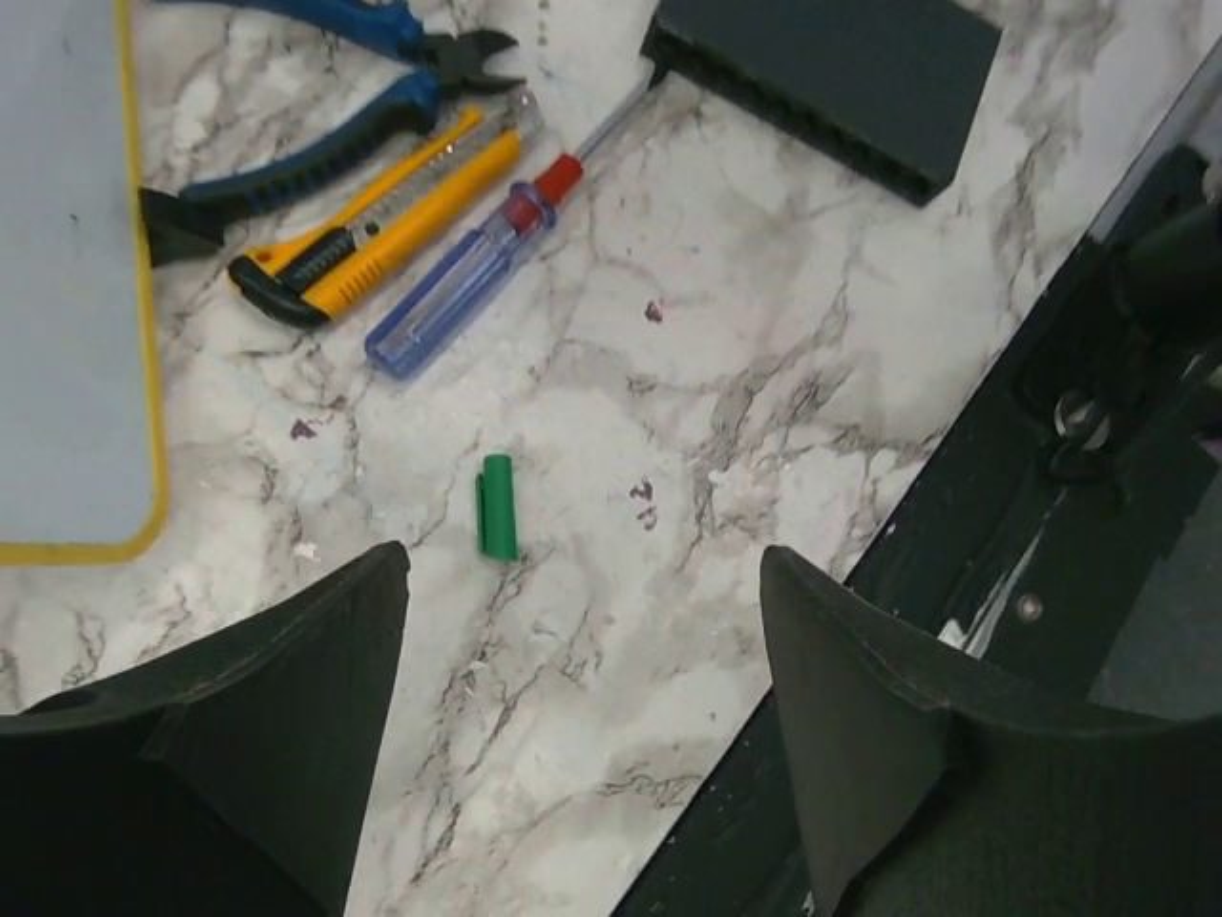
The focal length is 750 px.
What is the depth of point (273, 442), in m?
0.28
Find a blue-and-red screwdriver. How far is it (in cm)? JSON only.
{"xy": [451, 295], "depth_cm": 29.1}
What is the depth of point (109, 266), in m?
0.25
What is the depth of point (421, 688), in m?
0.28
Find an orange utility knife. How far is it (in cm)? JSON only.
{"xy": [302, 281], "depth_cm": 27.7}
